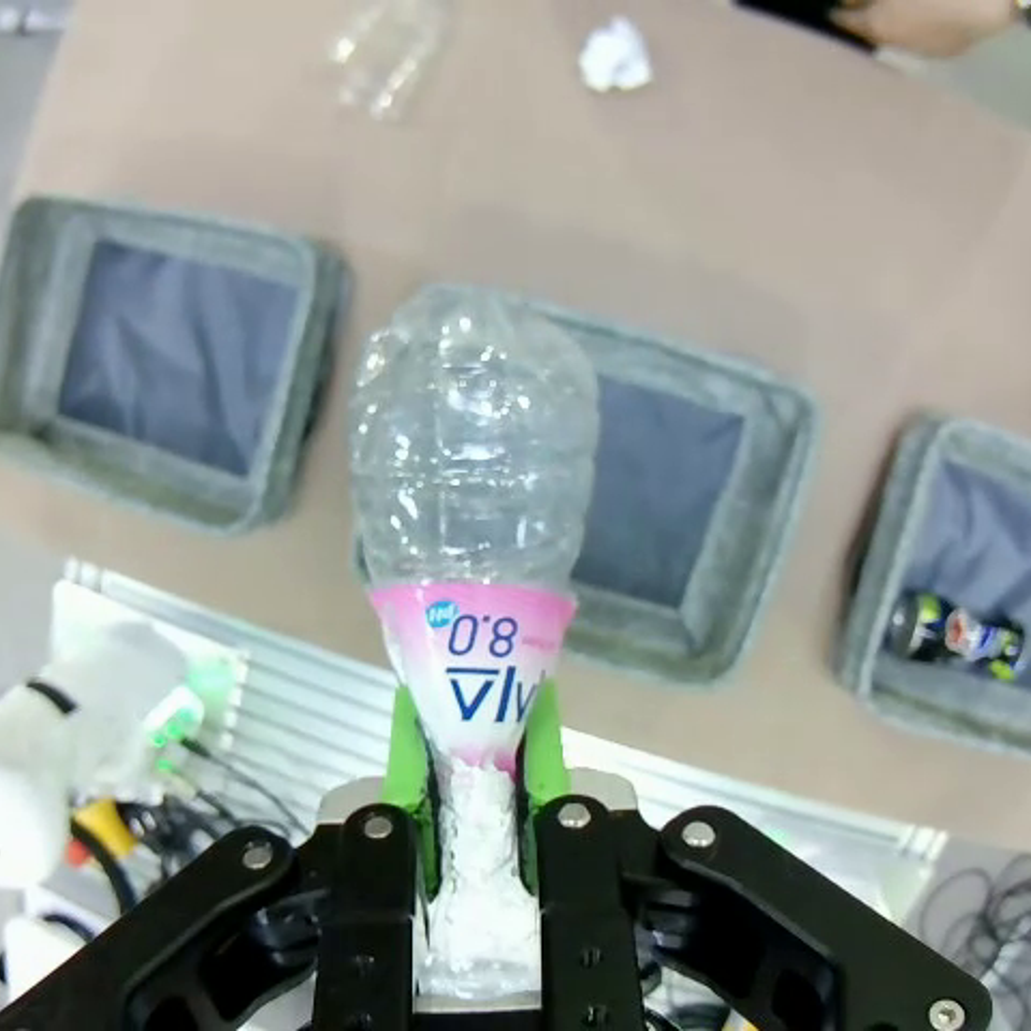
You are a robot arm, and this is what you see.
Query: Check whether the width of the bottle located at (475, 398) is under 20mm. Return a boolean.
Result: False
Query: The bottle located at (475, 398) length? Roughly is fine.
Result: About 78mm
